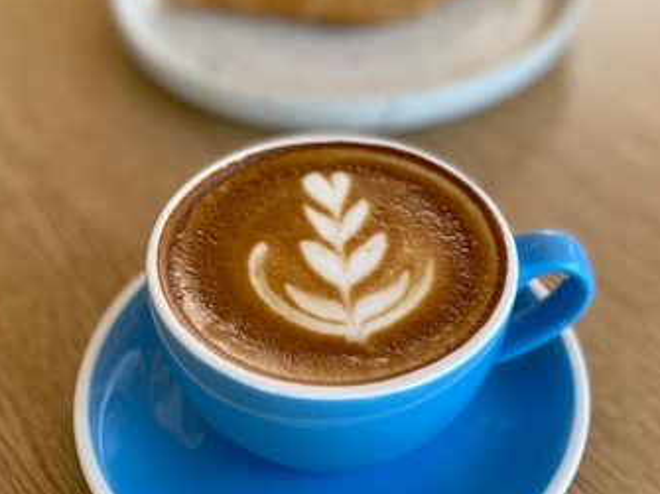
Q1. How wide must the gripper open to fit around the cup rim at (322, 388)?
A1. 9.3 cm

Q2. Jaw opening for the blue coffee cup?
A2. 10.7 cm

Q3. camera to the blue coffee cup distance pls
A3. 42.1 cm

